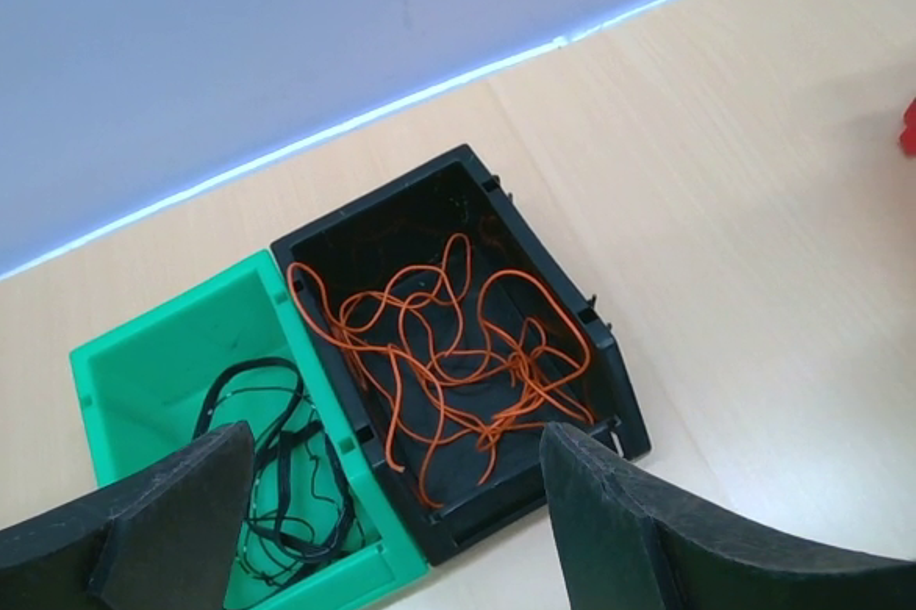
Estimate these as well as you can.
[request] In the camera view, which way is the green box at (x=143, y=374) from the black bin at (x=400, y=226): left or right?
[A] left
[B] right
[reply] [A]
[request] Which way does the green box at (x=143, y=374) have to go in the picture to reach the black bin at (x=400, y=226)? Up or down?
[A] down
[B] up
[reply] [B]
